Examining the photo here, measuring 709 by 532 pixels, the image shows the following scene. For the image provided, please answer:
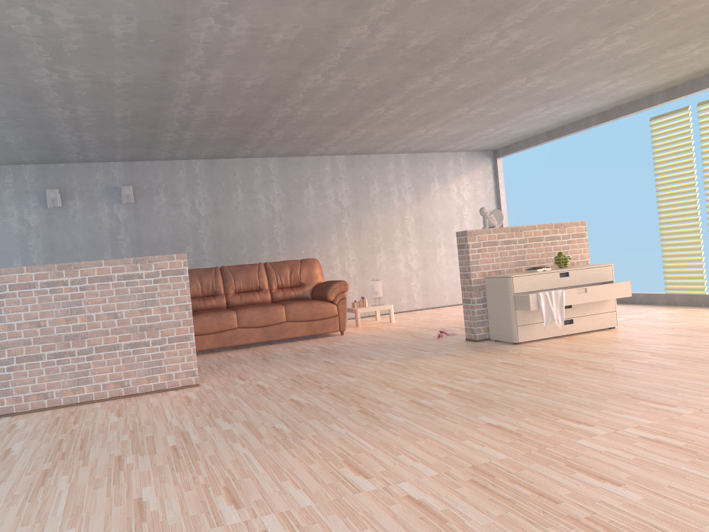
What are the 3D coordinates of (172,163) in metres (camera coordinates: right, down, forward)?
(-2.48, -1.40, 8.36)

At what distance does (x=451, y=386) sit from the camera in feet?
13.1

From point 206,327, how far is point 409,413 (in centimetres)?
386

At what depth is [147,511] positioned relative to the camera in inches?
91.6

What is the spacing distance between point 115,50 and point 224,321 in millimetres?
3327

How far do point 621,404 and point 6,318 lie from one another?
4.07m

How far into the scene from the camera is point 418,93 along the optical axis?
20.1 feet

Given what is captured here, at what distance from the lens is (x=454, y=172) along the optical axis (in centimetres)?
993

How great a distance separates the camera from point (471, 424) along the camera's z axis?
121 inches

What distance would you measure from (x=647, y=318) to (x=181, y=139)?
546 centimetres

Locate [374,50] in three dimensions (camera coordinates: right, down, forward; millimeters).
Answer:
(152, -1660, 4727)

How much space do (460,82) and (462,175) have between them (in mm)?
4183

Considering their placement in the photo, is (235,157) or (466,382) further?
(235,157)

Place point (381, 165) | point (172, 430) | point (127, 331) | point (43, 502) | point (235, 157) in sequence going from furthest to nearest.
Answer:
point (381, 165), point (235, 157), point (127, 331), point (172, 430), point (43, 502)

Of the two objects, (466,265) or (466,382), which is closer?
(466,382)

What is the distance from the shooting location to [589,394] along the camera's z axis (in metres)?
3.44

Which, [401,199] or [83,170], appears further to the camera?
[401,199]

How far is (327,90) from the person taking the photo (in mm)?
5701

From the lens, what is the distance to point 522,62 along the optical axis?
542 centimetres

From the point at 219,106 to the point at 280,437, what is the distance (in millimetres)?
3751

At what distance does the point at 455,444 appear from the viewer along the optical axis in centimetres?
278

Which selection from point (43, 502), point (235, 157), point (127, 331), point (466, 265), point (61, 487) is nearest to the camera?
point (43, 502)

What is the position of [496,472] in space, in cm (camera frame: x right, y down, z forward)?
(55, 80, 238)
